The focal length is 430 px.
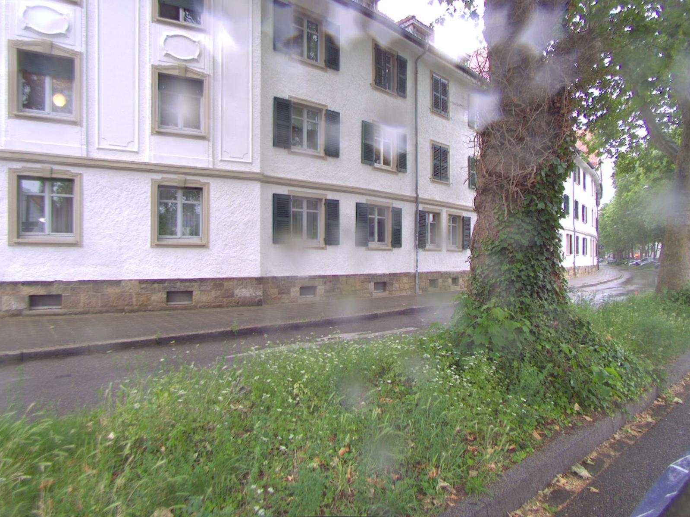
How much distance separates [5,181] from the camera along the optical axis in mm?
10175

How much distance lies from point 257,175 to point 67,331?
20.8ft

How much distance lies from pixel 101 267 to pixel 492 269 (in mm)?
10119

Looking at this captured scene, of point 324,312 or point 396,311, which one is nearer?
point 324,312

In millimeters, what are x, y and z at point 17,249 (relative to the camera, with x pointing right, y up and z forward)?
(-7965, 208, 10318)

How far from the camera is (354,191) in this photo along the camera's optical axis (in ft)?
50.2

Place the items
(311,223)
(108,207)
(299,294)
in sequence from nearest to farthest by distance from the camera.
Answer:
(108,207) → (299,294) → (311,223)

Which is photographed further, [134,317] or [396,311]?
[396,311]

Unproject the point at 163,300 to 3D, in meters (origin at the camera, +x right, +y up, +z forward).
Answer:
(-4.93, -1.10, 11.60)

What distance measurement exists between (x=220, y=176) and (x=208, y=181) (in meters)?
0.35

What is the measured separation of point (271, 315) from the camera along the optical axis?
35.7 ft

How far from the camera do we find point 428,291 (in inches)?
718

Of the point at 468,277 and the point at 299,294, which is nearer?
the point at 468,277

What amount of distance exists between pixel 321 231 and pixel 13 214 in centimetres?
842

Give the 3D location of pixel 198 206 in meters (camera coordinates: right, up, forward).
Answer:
(-4.34, 1.48, 12.59)

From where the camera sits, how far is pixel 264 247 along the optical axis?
1318cm

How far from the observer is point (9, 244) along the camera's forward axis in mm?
10211

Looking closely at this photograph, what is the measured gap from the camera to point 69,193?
10.9 metres

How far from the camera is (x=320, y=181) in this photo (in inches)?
562

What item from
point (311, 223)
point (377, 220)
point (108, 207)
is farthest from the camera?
point (377, 220)

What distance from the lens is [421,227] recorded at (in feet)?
58.5

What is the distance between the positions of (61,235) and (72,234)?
0.27 m

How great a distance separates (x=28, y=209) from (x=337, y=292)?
9.04 meters
